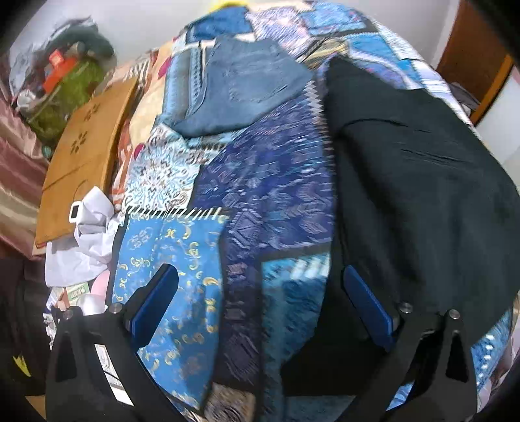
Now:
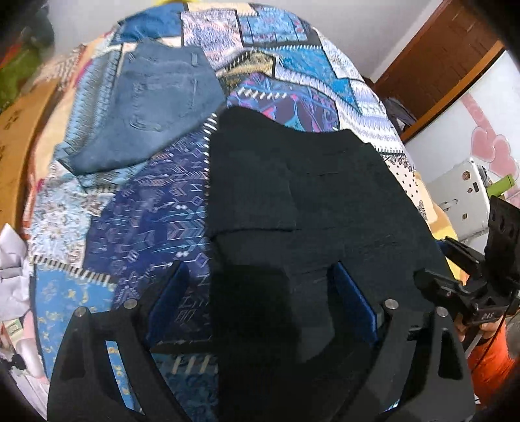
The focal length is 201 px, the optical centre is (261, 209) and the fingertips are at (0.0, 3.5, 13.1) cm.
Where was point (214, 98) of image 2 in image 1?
[304, 75]
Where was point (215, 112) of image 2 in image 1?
[311, 80]
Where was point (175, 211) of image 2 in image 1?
[295, 144]
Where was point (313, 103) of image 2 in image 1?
[385, 76]
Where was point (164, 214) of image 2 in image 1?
[286, 148]
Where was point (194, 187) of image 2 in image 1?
[309, 127]
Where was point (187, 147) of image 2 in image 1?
[292, 106]
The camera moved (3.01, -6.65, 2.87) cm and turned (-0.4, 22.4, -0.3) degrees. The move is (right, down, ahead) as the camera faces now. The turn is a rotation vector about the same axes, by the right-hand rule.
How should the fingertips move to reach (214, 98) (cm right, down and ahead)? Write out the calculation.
Match in image 1: (304, 75)
Lens distortion: too large to triangulate
Depth by eye ≈ 25.4 cm
Right of the camera ≈ -6.7 cm
Down from the camera ≈ -16.2 cm
From the fingertips = (right, down, depth) - fingertips = (-6.7, -16.2, 25.4) - (0.0, 3.5, 13.1) = (-6.7, -19.7, 12.3) cm
Is that point where the fingertips would close? no
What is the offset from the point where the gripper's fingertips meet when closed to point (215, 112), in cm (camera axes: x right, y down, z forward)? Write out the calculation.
Match in image 1: (311, 80)
Lens distortion: too large to triangulate
Depth by eye ≈ 21.2 cm
Right of the camera ≈ -5.3 cm
Down from the camera ≈ -11.5 cm
From the fingertips = (right, down, depth) - fingertips = (-5.3, -11.5, 21.2) - (0.0, 3.5, 13.1) = (-5.3, -15.0, 8.1) cm
Is that point where the fingertips would close? no
